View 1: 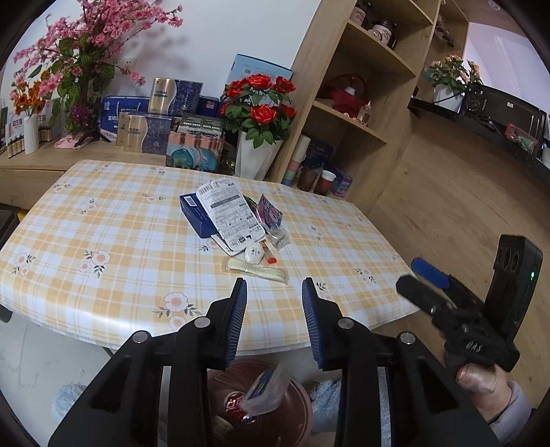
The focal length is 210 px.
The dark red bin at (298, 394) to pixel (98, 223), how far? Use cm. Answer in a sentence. As the crow flies, the dark red bin at (298, 394) to pixel (98, 223) is 58.2 cm.
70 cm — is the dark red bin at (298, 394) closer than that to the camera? Yes
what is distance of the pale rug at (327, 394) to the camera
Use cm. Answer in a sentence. In camera coordinates, the pale rug at (327, 394) has a depth of 40.5 cm.
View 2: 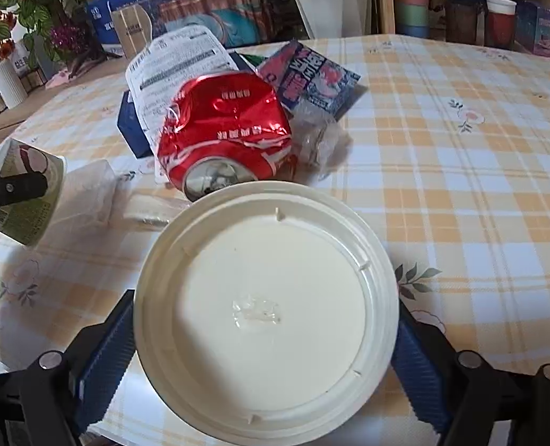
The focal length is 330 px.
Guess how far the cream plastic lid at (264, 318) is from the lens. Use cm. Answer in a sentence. The camera depth at the cream plastic lid at (264, 318) is 10.9 cm.
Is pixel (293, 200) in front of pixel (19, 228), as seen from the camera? Yes
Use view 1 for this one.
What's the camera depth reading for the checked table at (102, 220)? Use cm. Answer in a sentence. The depth of the checked table at (102, 220) is 35.5 cm.
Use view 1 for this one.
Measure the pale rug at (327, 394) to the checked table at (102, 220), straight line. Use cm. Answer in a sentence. Measured point to point, the pale rug at (327, 394) and the checked table at (102, 220) are 68.1 cm apart.
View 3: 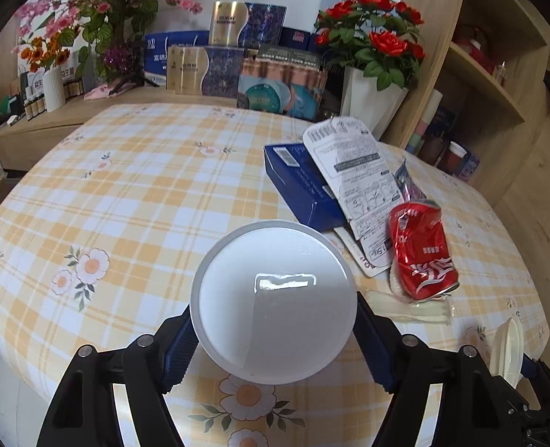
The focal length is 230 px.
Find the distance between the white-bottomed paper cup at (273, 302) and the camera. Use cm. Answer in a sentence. The picture puts the white-bottomed paper cup at (273, 302) at a depth of 9.1 cm.
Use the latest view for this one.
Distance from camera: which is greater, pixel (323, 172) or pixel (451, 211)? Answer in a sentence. Of the pair pixel (323, 172) and pixel (451, 211), the one farther out is pixel (451, 211).
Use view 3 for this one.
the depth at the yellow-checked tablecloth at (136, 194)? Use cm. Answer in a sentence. The distance between the lens and the yellow-checked tablecloth at (136, 194) is 22.9 cm.
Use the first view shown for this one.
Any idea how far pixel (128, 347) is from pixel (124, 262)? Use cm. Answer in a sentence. The straight-line distance between pixel (128, 347) and pixel (124, 262) is 32.9 cm.
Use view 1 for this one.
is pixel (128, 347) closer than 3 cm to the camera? No
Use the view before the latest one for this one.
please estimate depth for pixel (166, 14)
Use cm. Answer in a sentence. Pixel (166, 14) sits 53.1 cm from the camera.
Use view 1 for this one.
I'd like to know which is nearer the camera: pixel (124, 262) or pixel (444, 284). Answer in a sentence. Pixel (124, 262) and pixel (444, 284) differ in depth, and the closer of them is pixel (444, 284).
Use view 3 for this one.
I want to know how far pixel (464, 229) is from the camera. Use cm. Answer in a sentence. The distance from the camera to pixel (464, 229) is 33.3 cm.
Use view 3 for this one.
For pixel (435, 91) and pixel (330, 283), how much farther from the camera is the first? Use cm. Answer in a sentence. Along the optical axis, pixel (435, 91) is offset behind pixel (330, 283) by 32.3 cm.
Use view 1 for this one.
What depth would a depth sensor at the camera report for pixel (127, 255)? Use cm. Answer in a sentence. The camera sees pixel (127, 255) at a depth of 32.0 cm.
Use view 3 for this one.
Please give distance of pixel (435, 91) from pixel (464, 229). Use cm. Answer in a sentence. A straight line from pixel (435, 91) to pixel (464, 229) would be 37.6 cm long.
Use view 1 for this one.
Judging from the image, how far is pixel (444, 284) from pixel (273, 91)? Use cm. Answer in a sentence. The Euclidean distance from pixel (444, 284) to pixel (273, 91) measures 68.2 cm.
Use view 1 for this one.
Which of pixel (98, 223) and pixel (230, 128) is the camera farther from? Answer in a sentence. Comparing pixel (98, 223) with pixel (230, 128), the object at greater depth is pixel (230, 128).
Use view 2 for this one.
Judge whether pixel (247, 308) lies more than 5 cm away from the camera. Yes
